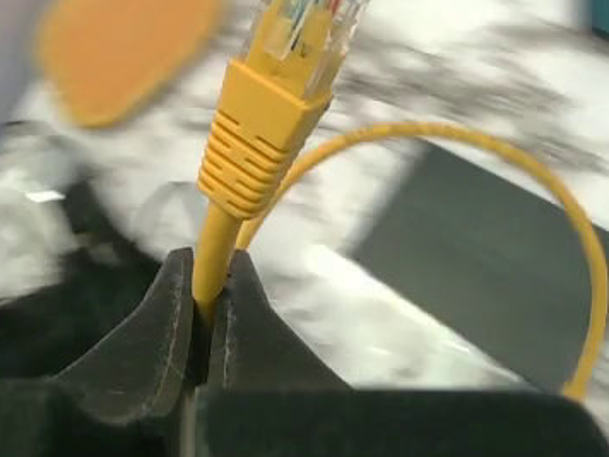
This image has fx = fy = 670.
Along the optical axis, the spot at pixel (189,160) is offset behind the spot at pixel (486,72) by 0.082 meters.
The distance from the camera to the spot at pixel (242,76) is 0.088 meters.
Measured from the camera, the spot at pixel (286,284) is 0.511 meters away.
